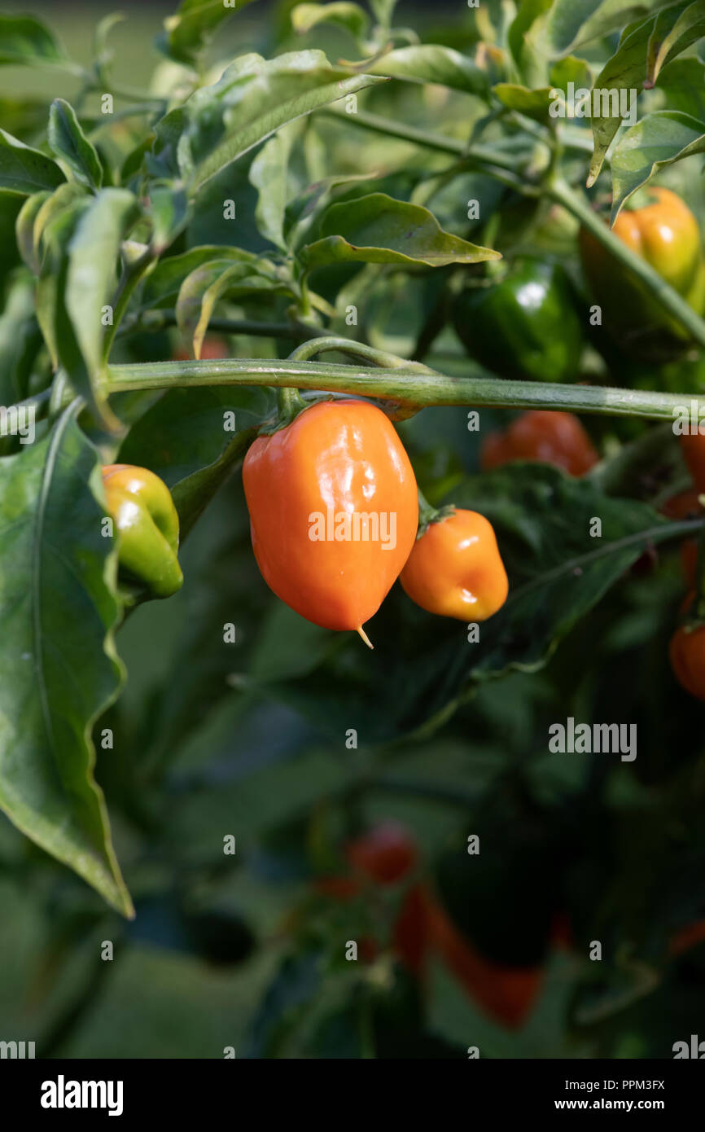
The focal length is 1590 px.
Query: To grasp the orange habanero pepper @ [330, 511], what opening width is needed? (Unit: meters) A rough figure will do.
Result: 0.03 meters
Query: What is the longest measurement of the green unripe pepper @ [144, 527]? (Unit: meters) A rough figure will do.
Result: 0.03 meters
